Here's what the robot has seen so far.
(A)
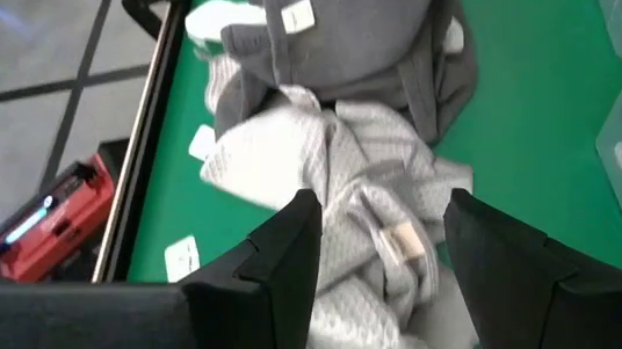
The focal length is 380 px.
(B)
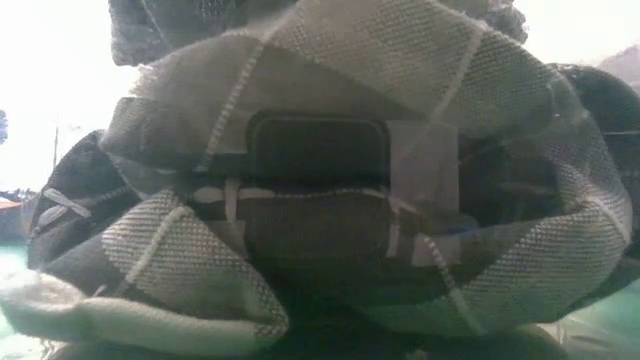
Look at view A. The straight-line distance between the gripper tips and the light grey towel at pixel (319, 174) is 8.5 inches.
